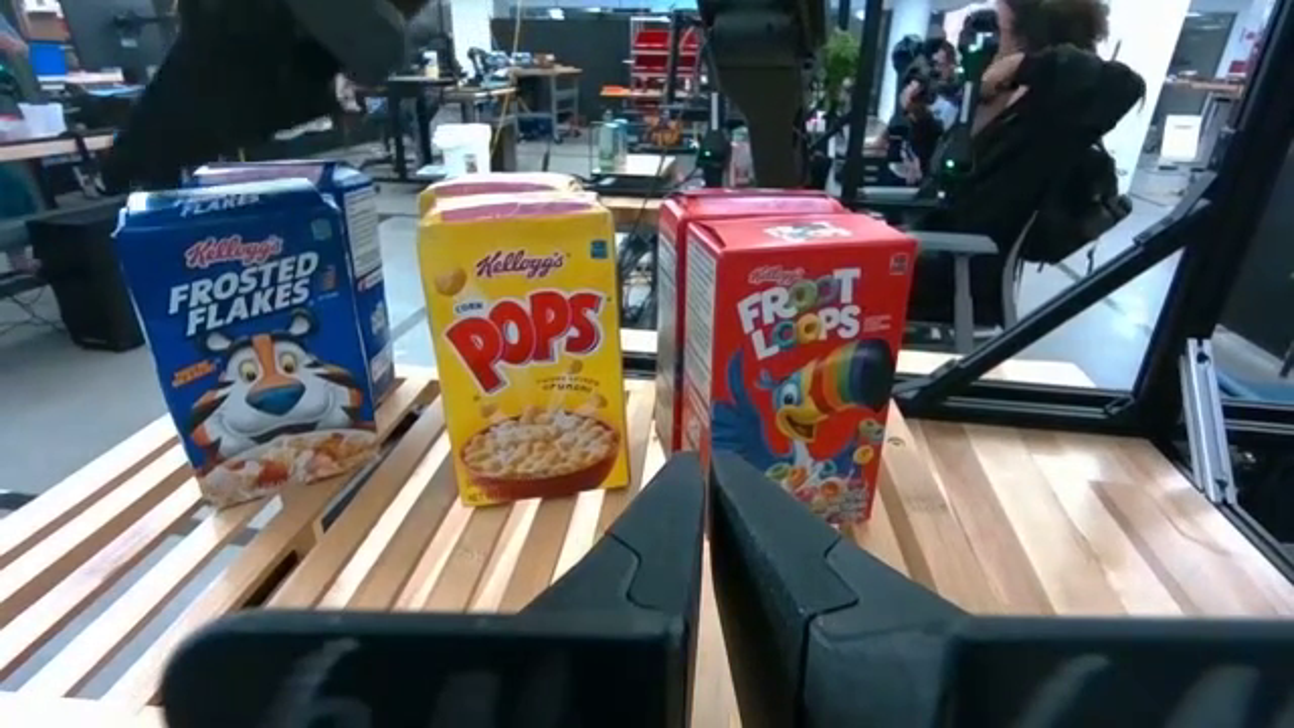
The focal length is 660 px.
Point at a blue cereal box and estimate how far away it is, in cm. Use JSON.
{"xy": [231, 249], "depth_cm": 24.7}
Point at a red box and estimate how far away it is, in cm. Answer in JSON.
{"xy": [797, 286], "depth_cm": 22.3}
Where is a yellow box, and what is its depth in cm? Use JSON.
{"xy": [514, 251], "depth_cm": 24.7}
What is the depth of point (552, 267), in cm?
25.1
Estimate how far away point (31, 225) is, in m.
2.604
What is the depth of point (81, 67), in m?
3.375
